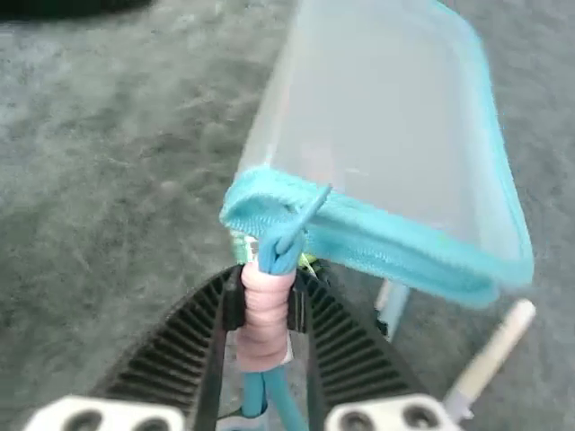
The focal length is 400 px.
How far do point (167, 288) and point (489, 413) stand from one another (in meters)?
0.20

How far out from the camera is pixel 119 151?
22.7cm

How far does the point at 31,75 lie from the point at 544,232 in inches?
12.78

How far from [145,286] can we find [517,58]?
0.29 m

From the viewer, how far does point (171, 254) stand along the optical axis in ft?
0.72

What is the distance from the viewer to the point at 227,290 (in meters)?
0.12

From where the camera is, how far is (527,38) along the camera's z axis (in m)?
0.30

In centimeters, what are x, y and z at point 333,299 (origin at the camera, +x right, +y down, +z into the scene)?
(1.1, 2.3, 11.3)

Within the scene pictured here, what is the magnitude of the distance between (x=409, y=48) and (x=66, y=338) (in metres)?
0.28

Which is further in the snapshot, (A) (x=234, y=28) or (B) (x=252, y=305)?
(A) (x=234, y=28)

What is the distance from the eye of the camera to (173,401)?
0.260ft

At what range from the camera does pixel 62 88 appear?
0.750 feet

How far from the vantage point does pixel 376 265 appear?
0.16m

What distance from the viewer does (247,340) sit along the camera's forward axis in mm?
124

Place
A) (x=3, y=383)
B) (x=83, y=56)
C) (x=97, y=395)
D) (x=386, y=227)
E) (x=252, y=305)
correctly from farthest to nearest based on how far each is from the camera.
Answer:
(x=83, y=56) → (x=3, y=383) → (x=386, y=227) → (x=252, y=305) → (x=97, y=395)

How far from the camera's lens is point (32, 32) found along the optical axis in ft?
0.76

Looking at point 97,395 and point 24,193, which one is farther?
point 24,193

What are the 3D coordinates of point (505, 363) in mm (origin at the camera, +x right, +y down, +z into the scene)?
(124, 88, 241)

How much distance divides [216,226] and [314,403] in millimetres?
154

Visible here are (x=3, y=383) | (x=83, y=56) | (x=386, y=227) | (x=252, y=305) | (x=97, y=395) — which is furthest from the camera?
(x=83, y=56)

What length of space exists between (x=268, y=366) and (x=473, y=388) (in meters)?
0.15

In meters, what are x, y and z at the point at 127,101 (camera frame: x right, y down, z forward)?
(-0.097, -0.065, 0.234)

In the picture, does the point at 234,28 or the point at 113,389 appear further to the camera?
the point at 234,28
